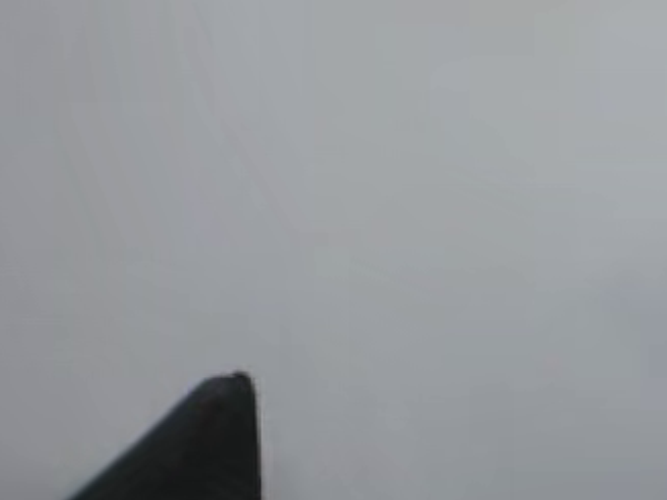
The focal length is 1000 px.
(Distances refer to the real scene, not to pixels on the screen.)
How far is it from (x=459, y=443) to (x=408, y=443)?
0.017 metres

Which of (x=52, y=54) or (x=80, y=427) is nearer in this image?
(x=80, y=427)

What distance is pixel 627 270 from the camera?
35.8cm

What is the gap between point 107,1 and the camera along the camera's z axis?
0.433 meters

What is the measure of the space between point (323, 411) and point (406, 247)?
0.067m

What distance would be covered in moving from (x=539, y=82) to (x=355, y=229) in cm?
9.8

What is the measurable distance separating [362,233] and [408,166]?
0.034 meters

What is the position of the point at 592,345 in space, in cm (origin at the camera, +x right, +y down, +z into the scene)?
(9.1, 3.4, 34.8)

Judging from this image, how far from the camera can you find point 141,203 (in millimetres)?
389

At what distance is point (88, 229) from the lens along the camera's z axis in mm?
386

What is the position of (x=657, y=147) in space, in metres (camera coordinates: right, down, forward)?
(0.126, -0.039, 0.379)

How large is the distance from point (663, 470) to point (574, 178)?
0.369 ft

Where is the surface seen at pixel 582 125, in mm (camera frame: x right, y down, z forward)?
(98, -49, 386)

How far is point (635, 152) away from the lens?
37.9cm

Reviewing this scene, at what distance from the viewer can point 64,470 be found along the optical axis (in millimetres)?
348

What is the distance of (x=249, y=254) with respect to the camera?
37.6cm

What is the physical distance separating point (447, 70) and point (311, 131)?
62mm

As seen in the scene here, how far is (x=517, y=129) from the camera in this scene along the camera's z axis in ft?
1.275

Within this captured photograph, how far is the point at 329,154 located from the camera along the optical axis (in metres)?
0.391

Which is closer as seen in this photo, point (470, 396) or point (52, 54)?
point (470, 396)
